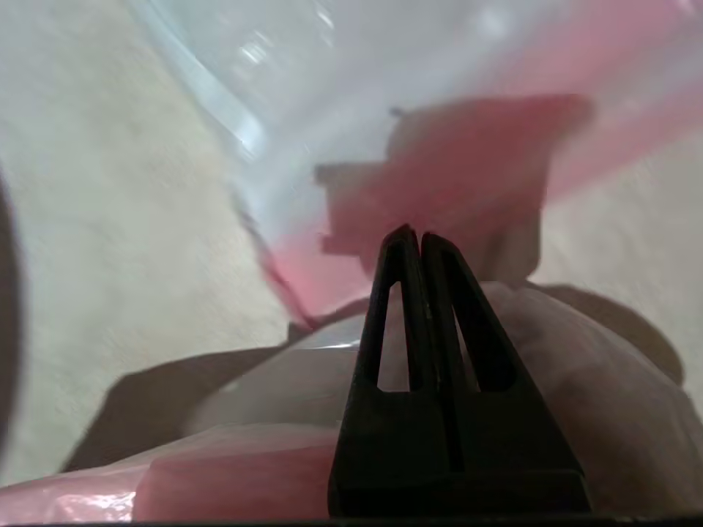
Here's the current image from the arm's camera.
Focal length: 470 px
Input: Give me the depth of pixel column 591, row 163.
Output: Approximately 15.3 centimetres.
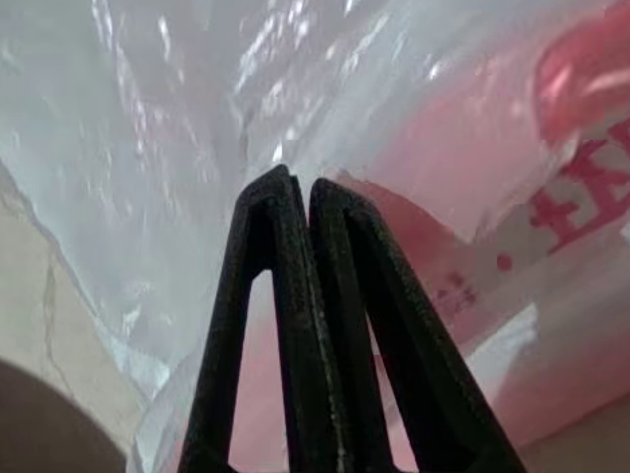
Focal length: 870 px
Input: Give me the depth of pixel column 27, row 78.
Output: Approximately 27.6 centimetres.
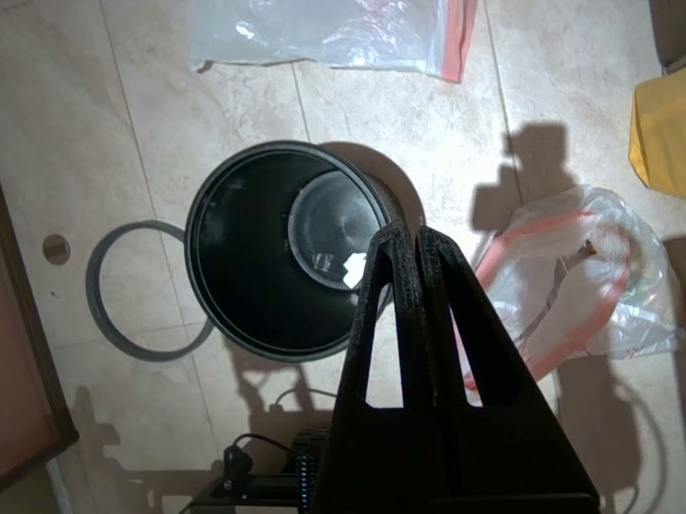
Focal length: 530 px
Input: Give me the depth of pixel column 137, row 180.
Output: Approximately 96.5 centimetres.
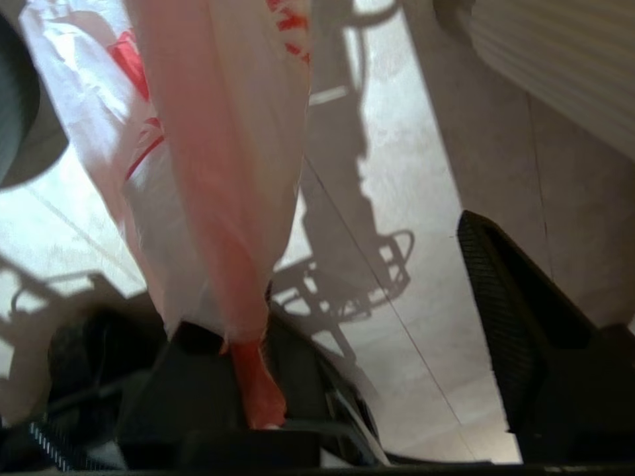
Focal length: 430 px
Input: Give me the depth of pixel column 60, row 398.
Output: Approximately 53.7 centimetres.
